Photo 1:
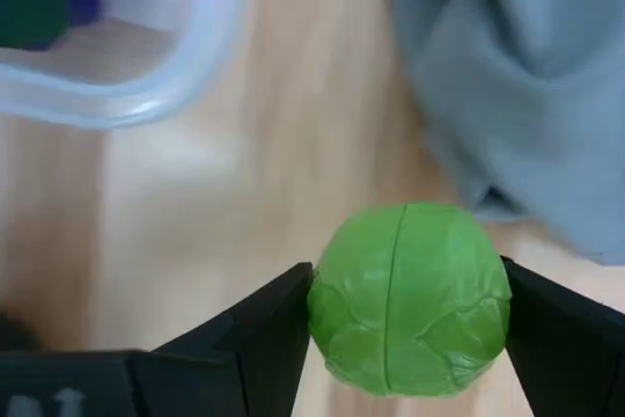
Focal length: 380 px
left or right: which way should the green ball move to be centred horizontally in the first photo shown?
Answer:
Left
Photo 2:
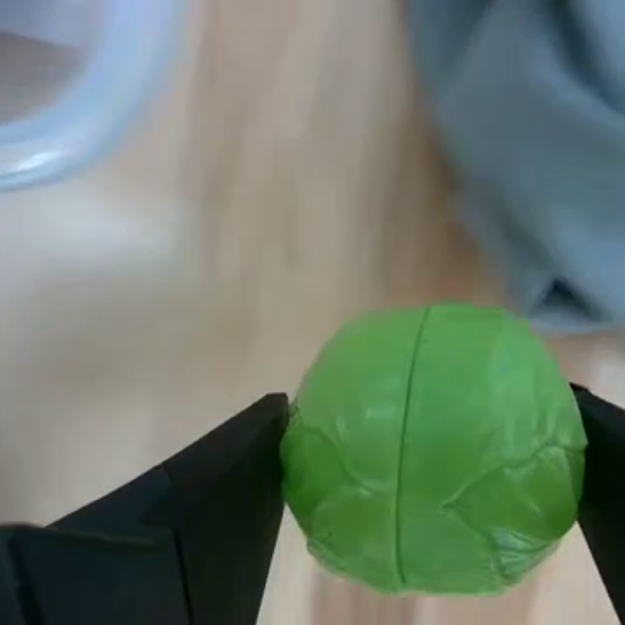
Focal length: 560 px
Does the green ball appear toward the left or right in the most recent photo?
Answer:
Right
